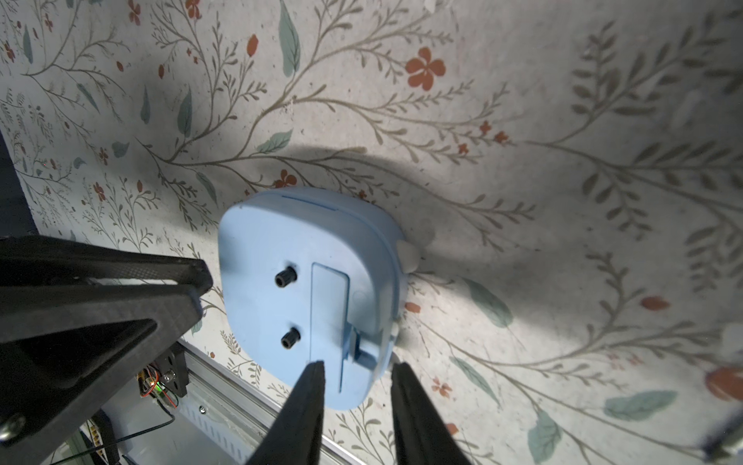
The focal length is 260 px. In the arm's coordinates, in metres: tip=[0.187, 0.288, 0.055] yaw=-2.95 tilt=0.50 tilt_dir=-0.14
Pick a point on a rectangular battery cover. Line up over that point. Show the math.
Rectangular battery cover: at (327, 297)
Spot straight below the gripper: (376, 352)
Gap right in the image ~ -0.021 m
Gap up in the image ~ 0.020 m
Image right, in the arm's axes = (cos(yaw), sin(yaw)) = (cos(-2.95), sin(-2.95)) = (-0.982, -0.190)
Image up, in the arm's axes = (-sin(yaw), cos(yaw)) = (0.190, -0.982)
Move = gap right * image right + gap up * image up = -0.021 * (-0.982, -0.190) + 0.020 * (0.190, -0.982) = (0.024, -0.016) m
Target = tip + move = (0.187, 0.288) + (0.024, -0.016) = (0.211, 0.272) m
Distance to move = sqrt(0.024**2 + (-0.016)**2) = 0.029 m
Lined up before moving (within 0.02 m)? 0.029 >= 0.02, so no
